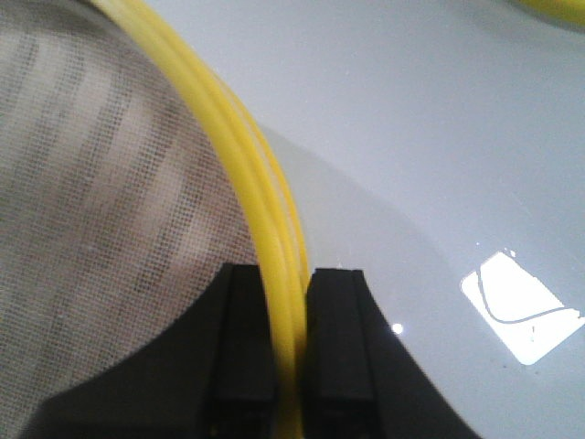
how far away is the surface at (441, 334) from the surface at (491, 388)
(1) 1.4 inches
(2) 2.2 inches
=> 1
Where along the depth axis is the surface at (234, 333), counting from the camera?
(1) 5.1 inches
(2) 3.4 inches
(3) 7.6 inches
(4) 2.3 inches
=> 2
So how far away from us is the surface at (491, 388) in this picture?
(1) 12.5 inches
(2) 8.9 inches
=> 2
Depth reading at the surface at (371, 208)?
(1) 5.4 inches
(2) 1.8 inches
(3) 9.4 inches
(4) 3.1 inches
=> 3
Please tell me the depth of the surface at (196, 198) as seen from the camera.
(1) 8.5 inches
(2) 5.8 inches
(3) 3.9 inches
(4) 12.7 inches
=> 2
